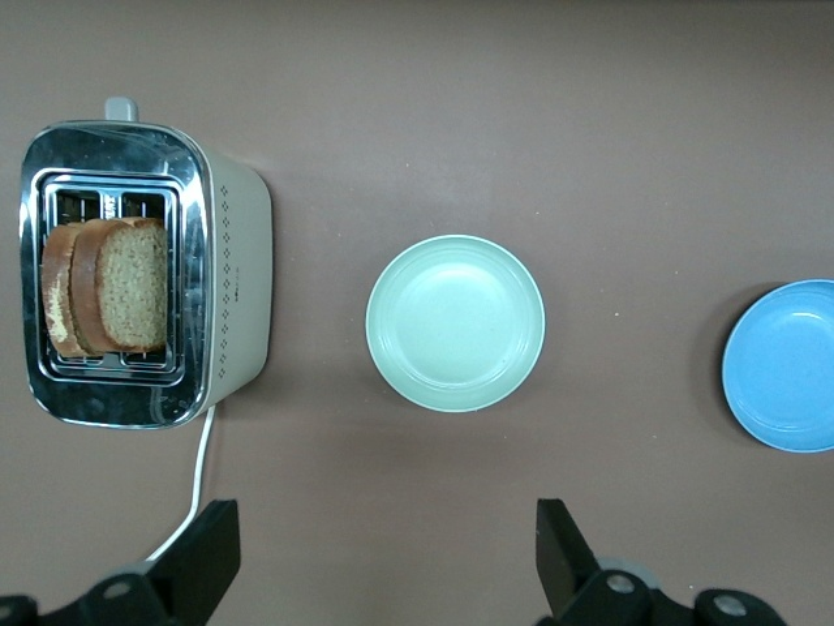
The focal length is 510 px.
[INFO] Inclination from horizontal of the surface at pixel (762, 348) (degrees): 5°
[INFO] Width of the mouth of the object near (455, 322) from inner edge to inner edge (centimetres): 18.5 centimeters
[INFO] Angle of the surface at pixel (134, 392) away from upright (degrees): 88°
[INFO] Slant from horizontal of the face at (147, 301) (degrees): 74°
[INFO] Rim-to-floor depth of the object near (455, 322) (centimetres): 1.5 centimeters
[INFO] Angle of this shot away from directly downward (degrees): 5°
